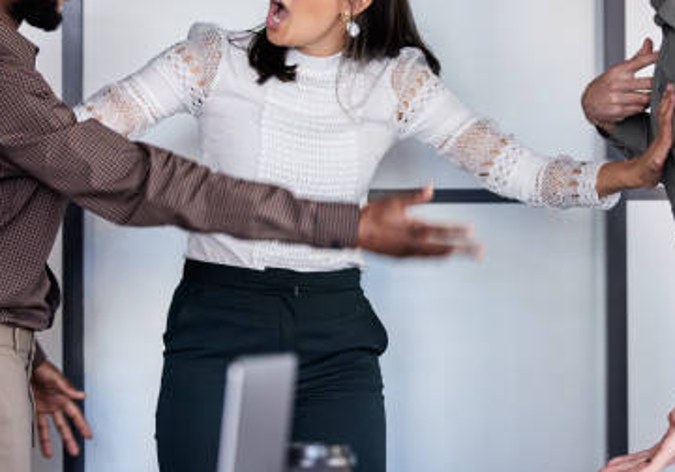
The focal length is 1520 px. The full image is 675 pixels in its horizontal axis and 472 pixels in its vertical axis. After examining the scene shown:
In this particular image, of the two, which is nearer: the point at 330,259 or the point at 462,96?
the point at 330,259

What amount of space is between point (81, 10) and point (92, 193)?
1590 millimetres

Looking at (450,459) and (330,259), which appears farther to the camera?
(450,459)

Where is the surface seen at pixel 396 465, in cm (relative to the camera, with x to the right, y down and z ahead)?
(16, 63, 416)

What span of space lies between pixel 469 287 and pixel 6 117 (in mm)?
1789

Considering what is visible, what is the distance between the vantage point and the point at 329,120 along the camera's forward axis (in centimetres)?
351

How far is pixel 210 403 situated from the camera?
11.2ft

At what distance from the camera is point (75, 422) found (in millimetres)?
3672

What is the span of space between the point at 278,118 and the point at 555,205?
696mm

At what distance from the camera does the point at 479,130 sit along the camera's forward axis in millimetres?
3637

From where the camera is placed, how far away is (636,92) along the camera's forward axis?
3434 millimetres

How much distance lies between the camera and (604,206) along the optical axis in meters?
3.67

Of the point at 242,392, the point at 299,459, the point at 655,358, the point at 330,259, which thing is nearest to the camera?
the point at 242,392

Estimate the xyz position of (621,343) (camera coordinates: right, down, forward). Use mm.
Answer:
(767, 291, 4097)

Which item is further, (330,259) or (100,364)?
(100,364)

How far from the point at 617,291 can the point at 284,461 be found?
2.11 m

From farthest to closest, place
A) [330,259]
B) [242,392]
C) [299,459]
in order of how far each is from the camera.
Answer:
[330,259] > [299,459] > [242,392]

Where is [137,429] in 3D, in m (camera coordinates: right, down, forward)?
(-0.54, 0.53, 4.17)

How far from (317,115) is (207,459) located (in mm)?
817

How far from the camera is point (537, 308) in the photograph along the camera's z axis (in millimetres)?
4149

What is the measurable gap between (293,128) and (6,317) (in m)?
0.89

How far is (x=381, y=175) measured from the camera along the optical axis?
13.5 feet

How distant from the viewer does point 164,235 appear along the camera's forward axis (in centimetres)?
418
